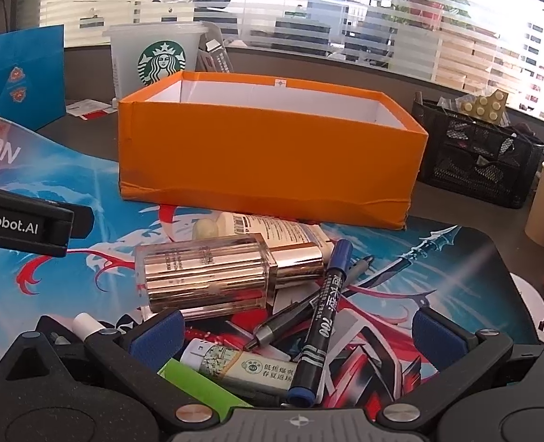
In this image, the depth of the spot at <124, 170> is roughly 32cm.
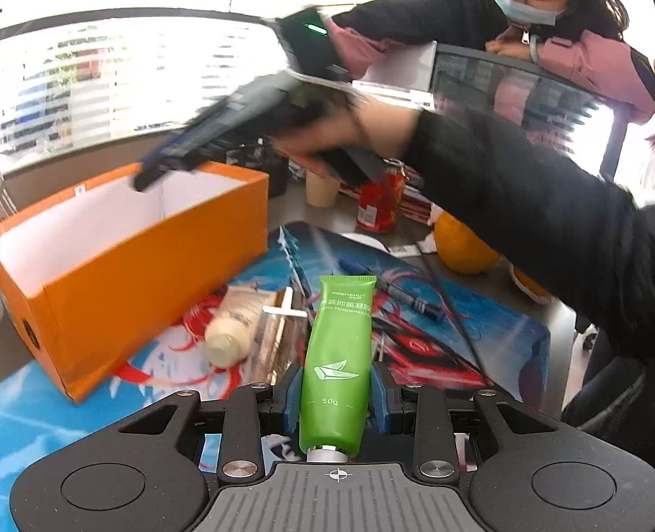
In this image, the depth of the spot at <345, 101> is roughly 23cm.
